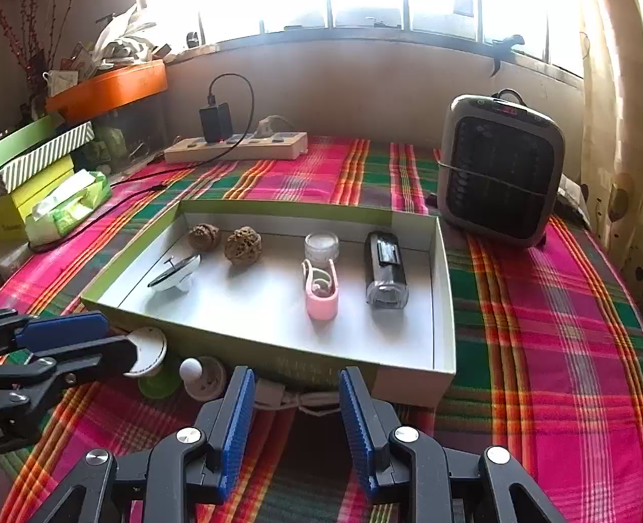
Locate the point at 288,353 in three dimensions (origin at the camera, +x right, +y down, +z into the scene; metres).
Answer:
(-0.015, 0.043, 0.142)

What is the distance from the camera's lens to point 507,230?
25.3 cm

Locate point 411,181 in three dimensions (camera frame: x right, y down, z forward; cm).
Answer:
(11.7, -10.5, 38.8)

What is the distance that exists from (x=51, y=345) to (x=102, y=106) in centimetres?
52.7

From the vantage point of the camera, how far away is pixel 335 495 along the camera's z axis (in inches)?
4.54

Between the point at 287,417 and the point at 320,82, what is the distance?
566 millimetres

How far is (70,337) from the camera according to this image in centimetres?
12.9

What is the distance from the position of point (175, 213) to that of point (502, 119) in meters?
0.309

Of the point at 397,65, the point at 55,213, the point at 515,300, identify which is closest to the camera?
the point at 515,300

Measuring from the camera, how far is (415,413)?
0.486ft

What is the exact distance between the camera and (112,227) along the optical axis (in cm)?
32.8

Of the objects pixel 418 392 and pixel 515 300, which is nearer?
pixel 418 392

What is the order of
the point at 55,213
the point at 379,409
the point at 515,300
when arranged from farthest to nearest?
1. the point at 55,213
2. the point at 515,300
3. the point at 379,409

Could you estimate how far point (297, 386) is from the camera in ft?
0.509

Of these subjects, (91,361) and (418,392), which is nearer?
(91,361)

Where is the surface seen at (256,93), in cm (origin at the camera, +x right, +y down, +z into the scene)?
(-12.3, -34.6, 56.0)

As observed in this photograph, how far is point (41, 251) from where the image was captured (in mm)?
301

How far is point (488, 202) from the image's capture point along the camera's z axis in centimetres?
25.3

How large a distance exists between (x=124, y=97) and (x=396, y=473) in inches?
25.77

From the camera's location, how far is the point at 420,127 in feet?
1.717

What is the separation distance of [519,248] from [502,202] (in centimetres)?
5.9

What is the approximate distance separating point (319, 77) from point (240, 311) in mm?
498

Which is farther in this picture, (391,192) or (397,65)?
(397,65)
